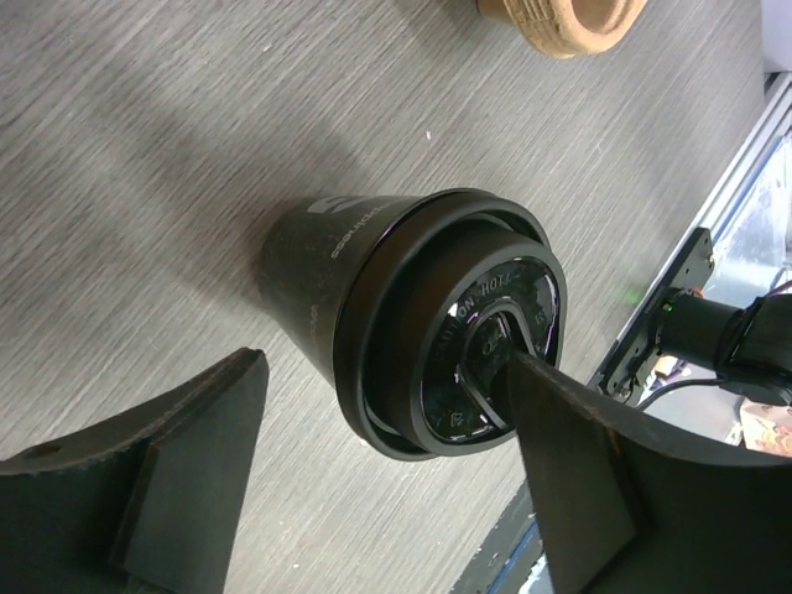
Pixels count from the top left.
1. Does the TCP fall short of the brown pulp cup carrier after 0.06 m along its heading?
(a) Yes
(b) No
a
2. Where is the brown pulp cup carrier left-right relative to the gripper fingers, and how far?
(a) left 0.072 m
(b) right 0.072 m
b
